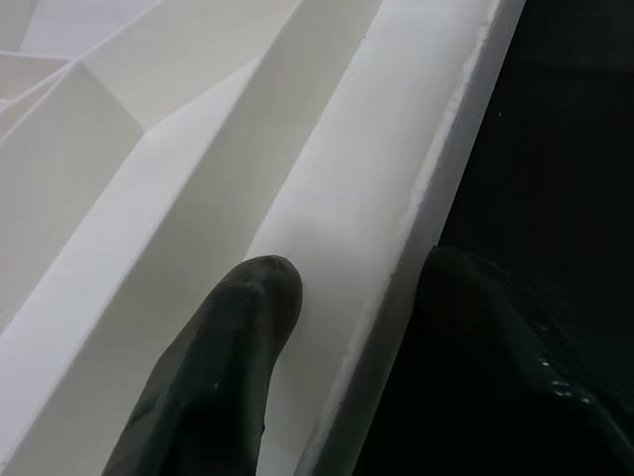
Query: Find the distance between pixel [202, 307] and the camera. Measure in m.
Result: 0.072
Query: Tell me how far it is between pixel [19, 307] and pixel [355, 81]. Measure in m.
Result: 0.162
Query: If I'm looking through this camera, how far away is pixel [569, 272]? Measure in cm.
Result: 10.0
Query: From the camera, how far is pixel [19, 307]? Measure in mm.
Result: 161
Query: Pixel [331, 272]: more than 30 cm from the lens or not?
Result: nope
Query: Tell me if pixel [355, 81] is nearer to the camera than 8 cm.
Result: nope
